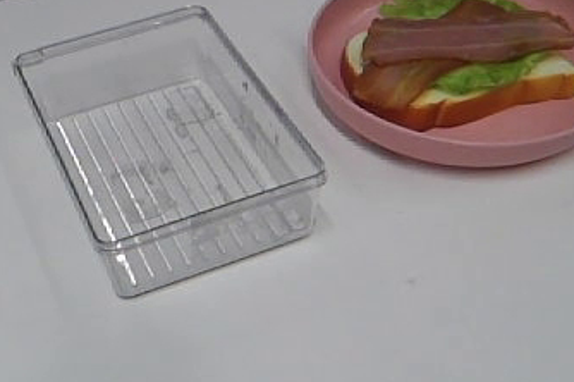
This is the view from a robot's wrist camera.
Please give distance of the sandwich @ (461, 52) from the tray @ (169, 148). ~19.8 centimeters
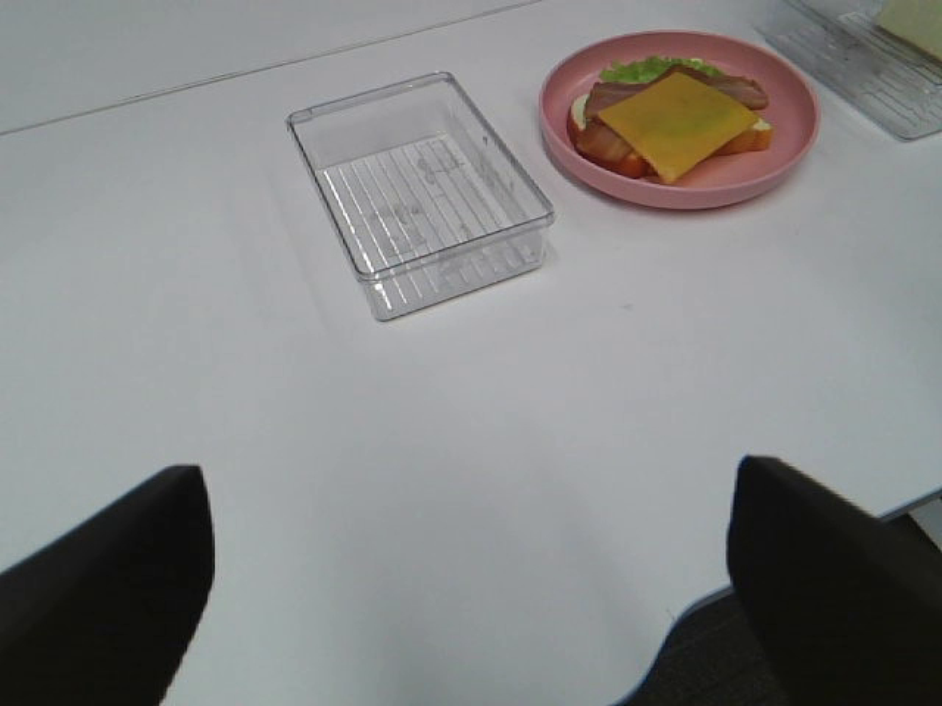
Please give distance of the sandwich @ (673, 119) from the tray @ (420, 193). ~19.7 centimeters
